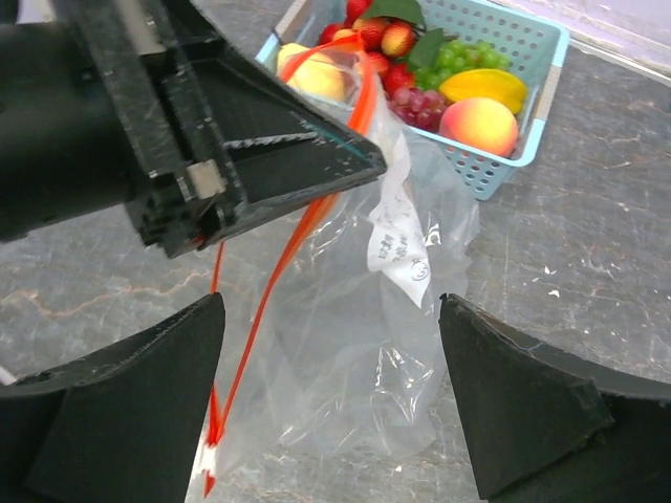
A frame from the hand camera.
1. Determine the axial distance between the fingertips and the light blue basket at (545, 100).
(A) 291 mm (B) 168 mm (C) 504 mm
A
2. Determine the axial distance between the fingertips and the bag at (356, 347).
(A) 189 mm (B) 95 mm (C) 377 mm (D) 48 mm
B
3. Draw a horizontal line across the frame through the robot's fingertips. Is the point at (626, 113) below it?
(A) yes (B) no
B
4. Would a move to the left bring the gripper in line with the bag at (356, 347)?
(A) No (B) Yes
A
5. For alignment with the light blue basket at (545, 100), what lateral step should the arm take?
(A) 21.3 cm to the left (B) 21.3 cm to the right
B
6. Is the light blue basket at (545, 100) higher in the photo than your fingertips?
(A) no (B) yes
B
